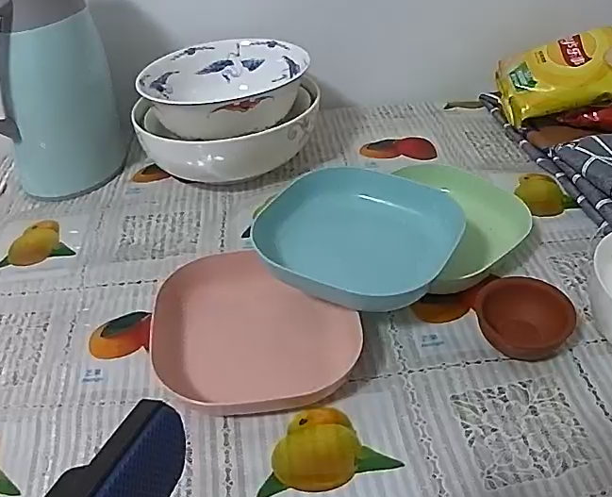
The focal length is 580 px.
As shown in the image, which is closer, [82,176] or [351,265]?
[351,265]

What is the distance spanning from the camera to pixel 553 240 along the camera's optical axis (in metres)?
0.478

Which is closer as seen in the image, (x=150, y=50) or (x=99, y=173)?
(x=99, y=173)

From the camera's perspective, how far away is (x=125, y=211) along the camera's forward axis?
545mm

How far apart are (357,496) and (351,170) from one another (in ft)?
0.860

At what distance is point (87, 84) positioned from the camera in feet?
1.766

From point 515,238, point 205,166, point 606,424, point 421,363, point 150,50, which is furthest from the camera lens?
point 150,50

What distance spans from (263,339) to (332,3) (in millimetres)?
425

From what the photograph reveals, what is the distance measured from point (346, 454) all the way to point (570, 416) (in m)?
0.147

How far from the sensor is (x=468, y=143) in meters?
0.623

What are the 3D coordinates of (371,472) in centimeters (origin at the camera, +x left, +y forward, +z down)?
(-3.4, 32.1, 13.1)

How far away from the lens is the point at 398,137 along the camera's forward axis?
2.083ft

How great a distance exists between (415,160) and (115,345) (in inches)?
13.79

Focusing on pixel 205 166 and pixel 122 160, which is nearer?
pixel 205 166

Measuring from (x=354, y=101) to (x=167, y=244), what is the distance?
1.097 feet

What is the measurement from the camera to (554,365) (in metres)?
0.371

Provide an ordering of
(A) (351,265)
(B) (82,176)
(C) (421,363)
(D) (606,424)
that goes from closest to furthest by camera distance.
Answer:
(D) (606,424) → (C) (421,363) → (A) (351,265) → (B) (82,176)

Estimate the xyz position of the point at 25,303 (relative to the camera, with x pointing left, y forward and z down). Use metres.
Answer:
(0.240, 0.450, 0.045)

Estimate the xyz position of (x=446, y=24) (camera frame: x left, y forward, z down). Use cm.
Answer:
(-16.6, 66.8, -28.0)

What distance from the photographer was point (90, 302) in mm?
450

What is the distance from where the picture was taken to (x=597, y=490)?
0.946 ft

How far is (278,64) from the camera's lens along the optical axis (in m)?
0.615

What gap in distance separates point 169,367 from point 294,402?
0.091 m
